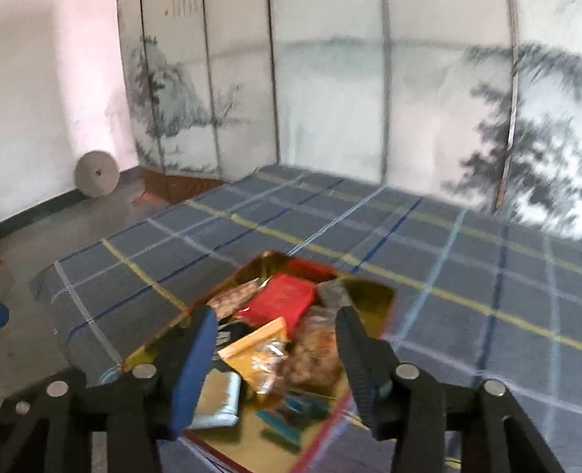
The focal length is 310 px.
Calculate the distance from point (57,189) to point (442,188). Report lengths in centimetres. Round it. 311
Depth ordering question: point (318,222) in front of point (31,213) relative to the camera? yes
For this image, is point (57,189) less than 100 cm away from the camera? no
Find the distance between point (70,196) and the camera. Report lengths in centimetres. Round it. 241
Nearer to camera: point (64,186), or point (302,34)? point (302,34)
Check: point (442,188) nearer than 190 cm to camera? yes
